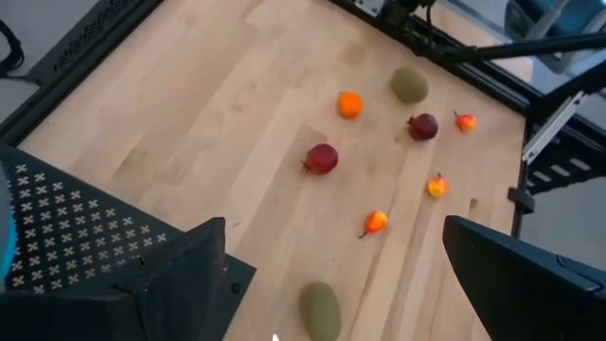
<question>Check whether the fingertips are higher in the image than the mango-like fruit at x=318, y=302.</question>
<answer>yes</answer>
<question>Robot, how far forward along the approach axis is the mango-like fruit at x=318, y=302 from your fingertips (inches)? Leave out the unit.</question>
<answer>8.0</answer>
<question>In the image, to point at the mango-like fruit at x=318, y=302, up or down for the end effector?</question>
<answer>down</answer>
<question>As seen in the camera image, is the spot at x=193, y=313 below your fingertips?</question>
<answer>yes</answer>
